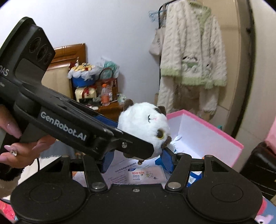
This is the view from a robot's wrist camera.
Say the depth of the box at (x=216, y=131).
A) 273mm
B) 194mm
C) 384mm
A
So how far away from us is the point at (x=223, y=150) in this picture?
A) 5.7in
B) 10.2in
B
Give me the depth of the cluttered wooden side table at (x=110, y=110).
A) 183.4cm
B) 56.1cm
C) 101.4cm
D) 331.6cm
C
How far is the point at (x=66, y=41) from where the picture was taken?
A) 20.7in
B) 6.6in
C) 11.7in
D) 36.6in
D
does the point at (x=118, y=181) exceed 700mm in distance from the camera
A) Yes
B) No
B
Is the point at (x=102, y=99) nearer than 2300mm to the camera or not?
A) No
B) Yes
B
